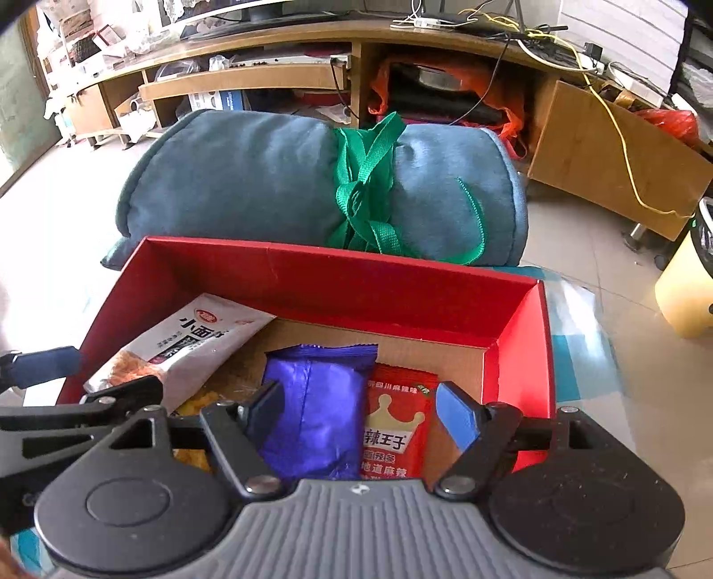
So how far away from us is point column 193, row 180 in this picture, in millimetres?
approximately 222 mm

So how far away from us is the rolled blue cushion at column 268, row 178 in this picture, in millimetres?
approximately 238 mm

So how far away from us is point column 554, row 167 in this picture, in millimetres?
approximately 553 mm

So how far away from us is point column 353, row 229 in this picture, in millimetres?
approximately 252 mm

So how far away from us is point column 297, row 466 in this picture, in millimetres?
approximately 168 mm

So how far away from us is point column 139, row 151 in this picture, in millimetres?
approximately 1010 mm

